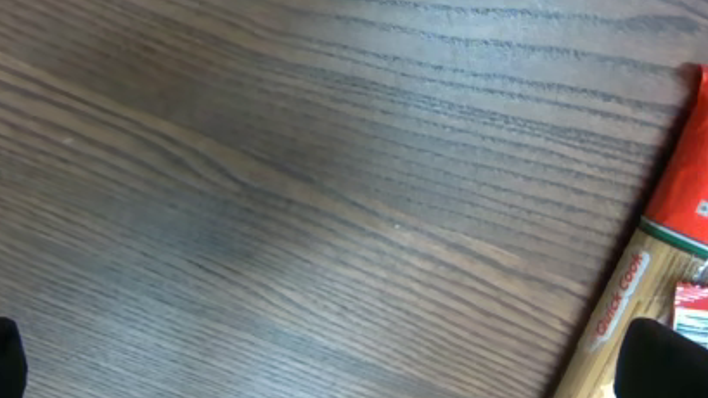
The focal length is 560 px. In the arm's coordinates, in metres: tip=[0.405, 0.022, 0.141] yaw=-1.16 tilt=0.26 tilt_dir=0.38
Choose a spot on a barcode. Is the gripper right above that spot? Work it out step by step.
Barcode: at (696, 322)
Going straight down, the gripper lands at: (307, 164)
Gap right in the image: about 0.150 m
Gap up in the image: about -0.053 m
Image right, in the arm's axes = (cos(yaw), sin(yaw)) = (cos(-1.16), sin(-1.16)) = (0.399, -0.917)
Image up, in the arm's axes = (-sin(yaw), cos(yaw)) = (0.917, 0.399)
Move = gap right * image right + gap up * image up = 0.150 * (0.399, -0.917) + (-0.053) * (0.917, 0.399) = (0.011, -0.159) m
Target = tip + move = (0.405, 0.022) + (0.011, -0.159) = (0.416, -0.137) m
Distance to move = sqrt(0.011^2 + (-0.159)^2) = 0.159 m
Lined up (within 0.02 m)? 0.159 >= 0.02, so no
